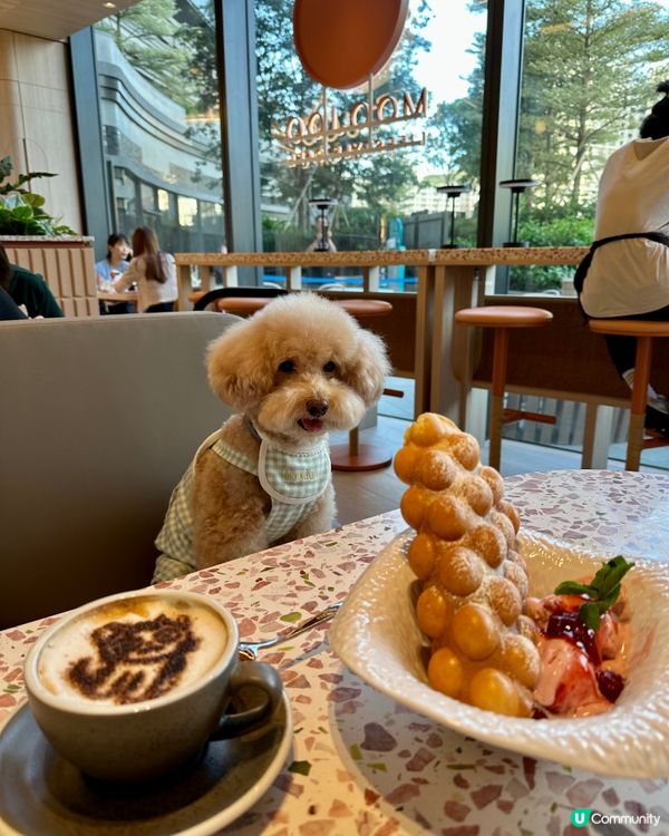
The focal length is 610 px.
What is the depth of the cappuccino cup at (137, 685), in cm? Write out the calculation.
Edge pixels: (40, 730), (235, 620)
Actual span ≈ 13.2 cm
Span in pixels = sqrt((235 - 40)^2 + (730 - 620)^2) = 224 px
Distance = focal length * actual span / span in pixels = 610 * 13.2 / 224 = 35.9 cm
